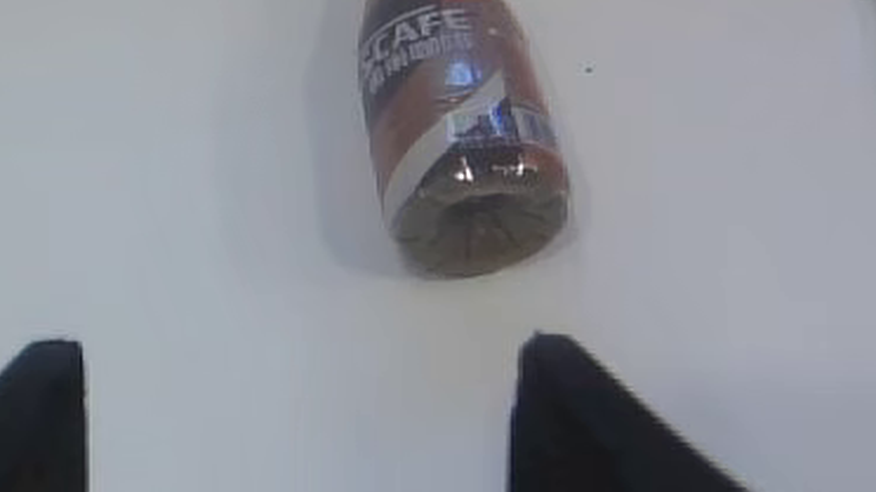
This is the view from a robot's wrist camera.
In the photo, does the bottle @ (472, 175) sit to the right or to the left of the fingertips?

right

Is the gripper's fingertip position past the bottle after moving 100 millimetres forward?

no

